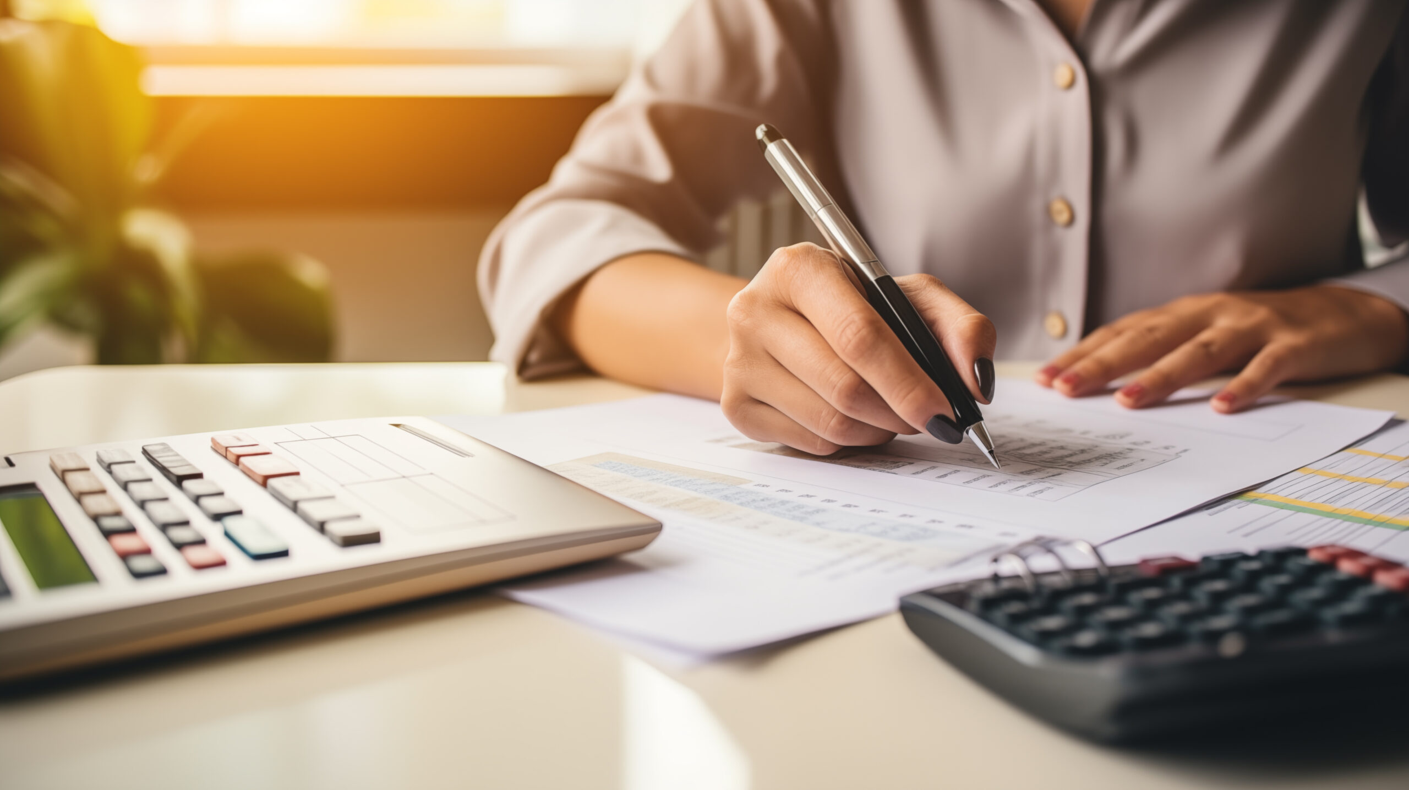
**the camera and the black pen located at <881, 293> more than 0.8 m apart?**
nope

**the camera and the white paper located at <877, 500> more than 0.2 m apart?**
yep

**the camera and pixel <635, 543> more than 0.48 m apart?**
nope

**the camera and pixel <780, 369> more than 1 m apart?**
nope

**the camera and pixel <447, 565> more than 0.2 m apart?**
yep

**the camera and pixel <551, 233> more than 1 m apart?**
nope

